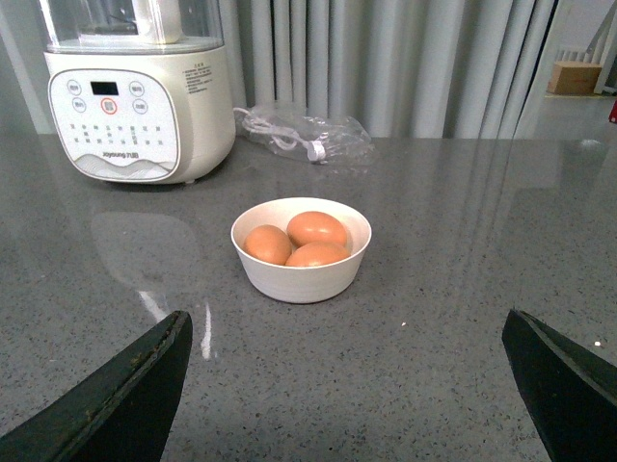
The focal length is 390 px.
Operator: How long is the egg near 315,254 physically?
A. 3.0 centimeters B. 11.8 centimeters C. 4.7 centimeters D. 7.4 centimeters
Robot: C
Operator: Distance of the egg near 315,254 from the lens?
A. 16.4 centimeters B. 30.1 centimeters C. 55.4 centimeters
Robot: B
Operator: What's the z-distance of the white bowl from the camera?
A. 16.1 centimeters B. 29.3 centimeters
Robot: B
